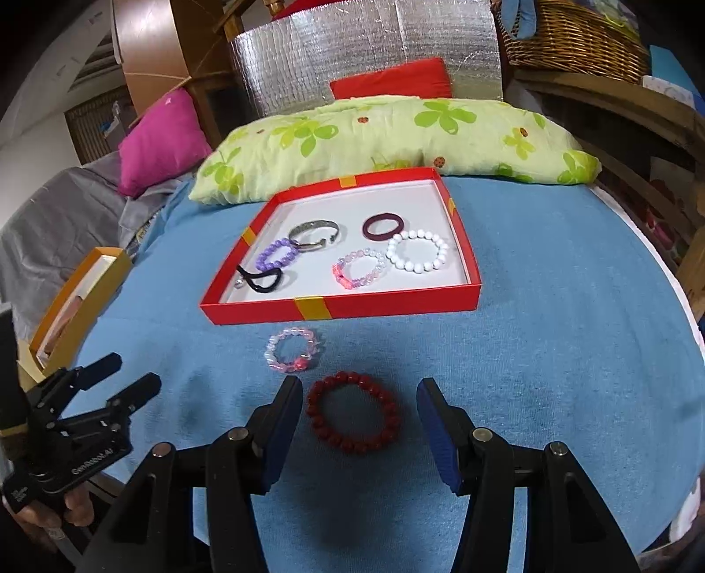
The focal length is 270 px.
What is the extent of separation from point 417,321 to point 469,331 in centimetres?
4.4

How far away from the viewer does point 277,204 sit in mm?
422

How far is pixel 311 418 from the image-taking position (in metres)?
0.18

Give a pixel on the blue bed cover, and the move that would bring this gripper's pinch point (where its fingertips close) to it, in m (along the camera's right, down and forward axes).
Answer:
(551, 353), offset (0.151, -0.003, 0.043)

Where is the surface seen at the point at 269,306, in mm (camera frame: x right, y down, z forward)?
(-78, -4, 232)

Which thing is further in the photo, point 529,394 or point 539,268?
point 539,268

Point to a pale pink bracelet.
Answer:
(291,353)

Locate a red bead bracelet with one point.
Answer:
[353,414]

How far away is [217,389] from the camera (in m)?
0.21

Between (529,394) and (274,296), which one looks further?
(274,296)

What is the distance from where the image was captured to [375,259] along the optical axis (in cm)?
27.7

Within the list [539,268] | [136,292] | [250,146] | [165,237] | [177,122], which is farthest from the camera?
[177,122]

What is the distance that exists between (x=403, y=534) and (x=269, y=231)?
1.291ft

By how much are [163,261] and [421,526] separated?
58.0 centimetres

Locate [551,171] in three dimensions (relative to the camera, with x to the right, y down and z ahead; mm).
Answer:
(330, -238, 329)

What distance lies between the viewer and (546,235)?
26.4cm

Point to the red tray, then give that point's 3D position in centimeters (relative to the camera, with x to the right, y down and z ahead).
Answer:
(334, 309), at (-1.9, -0.1, 22.6)

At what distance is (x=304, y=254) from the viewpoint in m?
0.31

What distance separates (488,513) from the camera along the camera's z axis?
0.04 meters

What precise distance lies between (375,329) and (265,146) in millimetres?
432

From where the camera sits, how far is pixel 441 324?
212 mm
